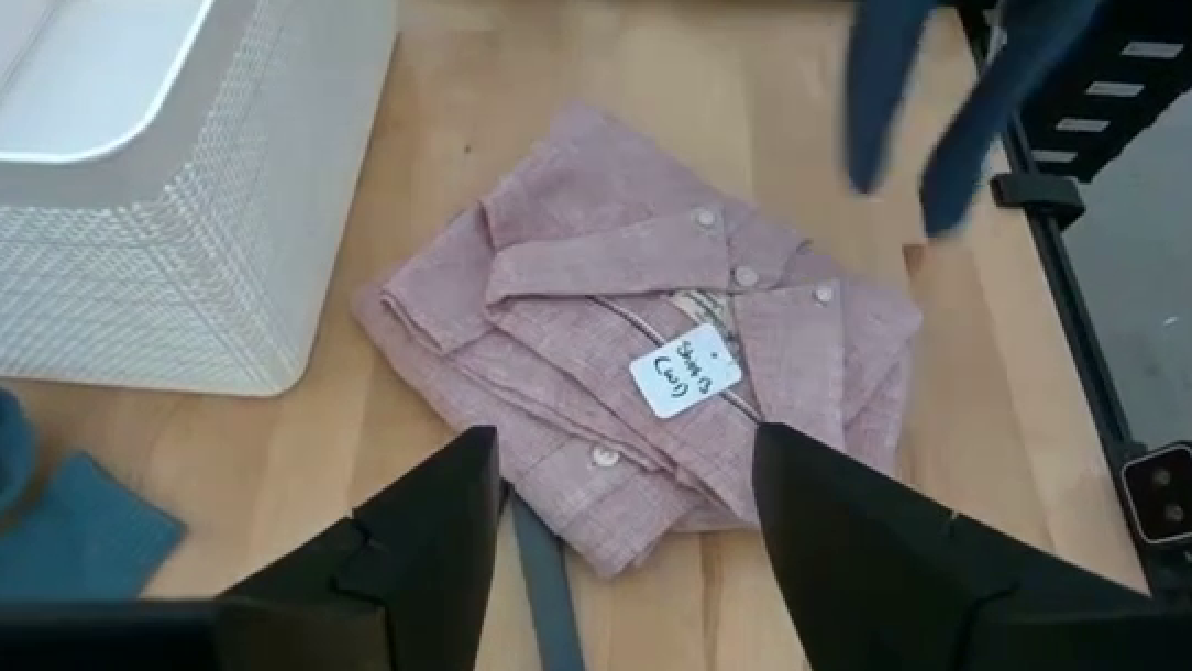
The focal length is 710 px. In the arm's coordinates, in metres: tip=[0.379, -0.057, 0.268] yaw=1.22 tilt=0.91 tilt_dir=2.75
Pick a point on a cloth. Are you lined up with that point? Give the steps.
Cloth: pixel (513, 317)
Spot straight below the gripper: (550, 667)
Offset right in the image ≈ -0.021 m
Offset up in the image ≈ 0.159 m
Image right, in the arm's axes = (cos(yaw), sin(yaw)) = (cos(1.22), sin(1.22)) = (0.344, 0.939)
Image up, in the arm's axes = (-sin(yaw), cos(yaw)) = (-0.939, 0.344)
Move = offset right · image right + offset up · image up = -0.021 · (0.344, 0.939) + 0.159 · (-0.939, 0.344) = (-0.157, 0.035) m
New position = tip + move = (0.379, -0.057) + (-0.157, 0.035) = (0.222, -0.022) m
Distance to move = √((-0.157)² + 0.035²) = 0.161 m
Lined up (within 0.02 m)? 0.161 ≥ 0.02, so no
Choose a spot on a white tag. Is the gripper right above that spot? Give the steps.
White tag: pixel (689, 370)
Spot straight below the gripper: (550, 667)
Offset right in the image ≈ 0.070 m
Offset up in the image ≈ 0.133 m
Image right, in the arm's axes = (cos(yaw), sin(yaw)) = (cos(1.22), sin(1.22)) = (0.344, 0.939)
Image up, in the arm's axes = (-sin(yaw), cos(yaw)) = (-0.939, 0.344)
Move = offset right · image right + offset up · image up = 0.070 · (0.344, 0.939) + 0.133 · (-0.939, 0.344) = (-0.101, 0.111) m
New position = tip + move = (0.379, -0.057) + (-0.101, 0.111) = (0.278, 0.054) m
Distance to move = √((-0.101)² + 0.111²) = 0.150 m
Lined up (within 0.02 m)? 0.150 ≥ 0.02, so no
